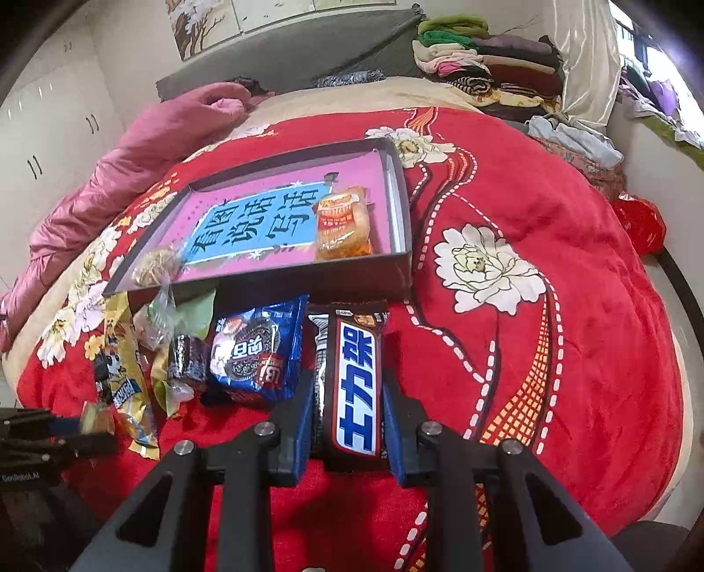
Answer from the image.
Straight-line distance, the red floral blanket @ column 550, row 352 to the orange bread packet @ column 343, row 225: 6 in.
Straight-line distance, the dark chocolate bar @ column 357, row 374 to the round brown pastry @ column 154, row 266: 9 in.
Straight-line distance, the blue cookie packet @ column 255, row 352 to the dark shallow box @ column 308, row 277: 2 in.
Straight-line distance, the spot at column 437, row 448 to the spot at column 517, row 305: 5 in.
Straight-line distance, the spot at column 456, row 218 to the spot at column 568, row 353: 5 in.
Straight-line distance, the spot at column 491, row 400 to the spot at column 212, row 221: 13 in.
